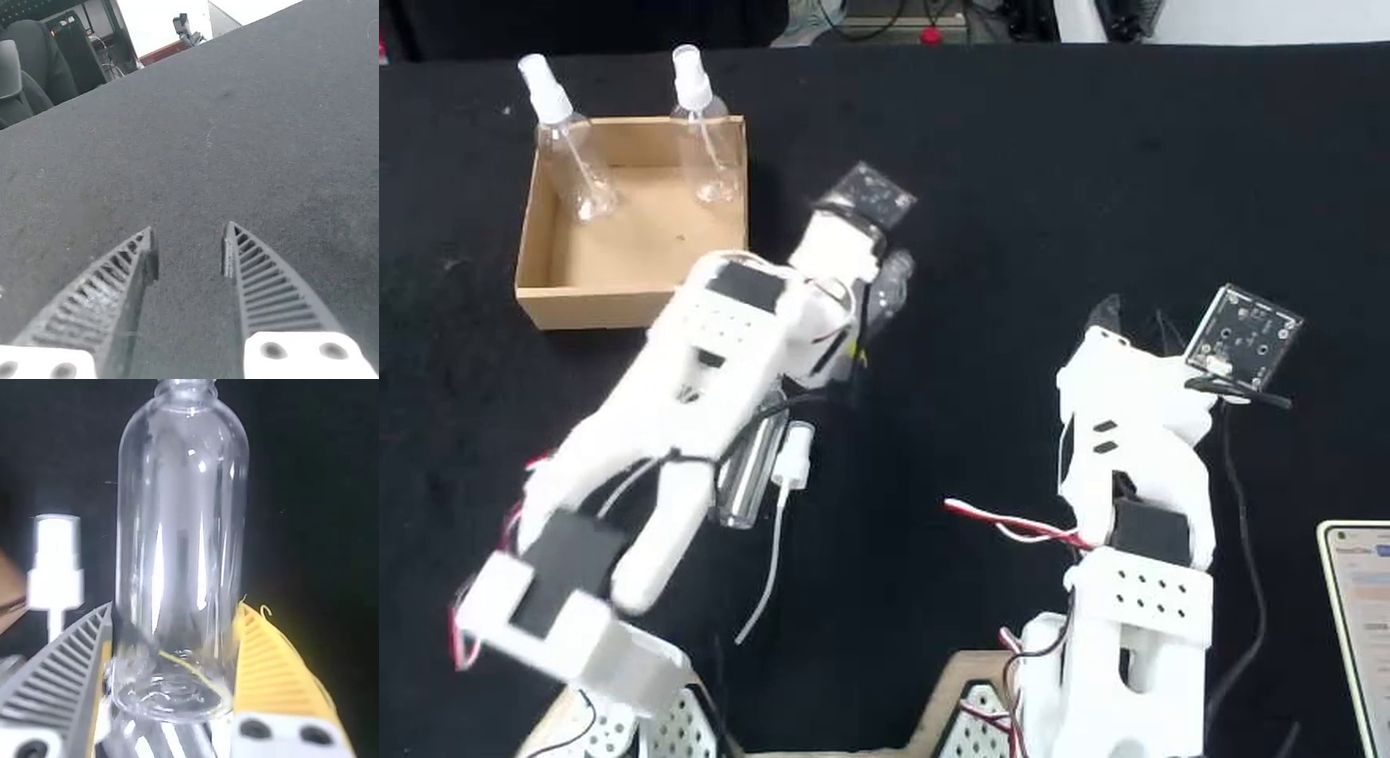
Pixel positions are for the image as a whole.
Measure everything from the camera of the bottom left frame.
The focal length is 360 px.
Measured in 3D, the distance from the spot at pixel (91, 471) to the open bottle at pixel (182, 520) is 9cm.
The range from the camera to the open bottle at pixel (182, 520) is 11cm.
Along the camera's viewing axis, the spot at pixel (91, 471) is 17cm out.
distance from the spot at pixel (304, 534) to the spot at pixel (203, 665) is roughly 9cm
